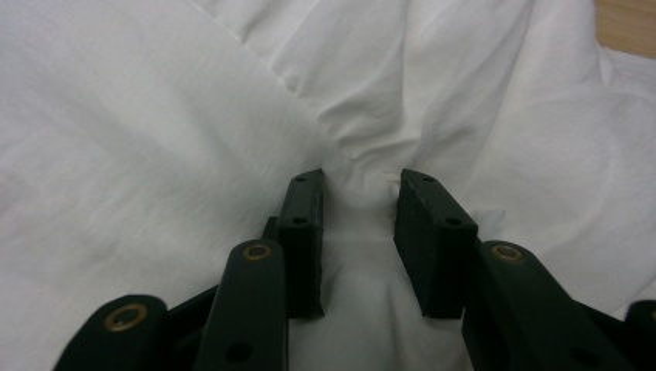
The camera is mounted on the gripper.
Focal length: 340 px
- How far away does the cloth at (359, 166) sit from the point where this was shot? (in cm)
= 13.7
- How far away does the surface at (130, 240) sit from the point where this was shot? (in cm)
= 11.9
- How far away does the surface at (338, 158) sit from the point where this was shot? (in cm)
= 13.5
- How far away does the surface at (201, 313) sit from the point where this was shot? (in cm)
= 6.7
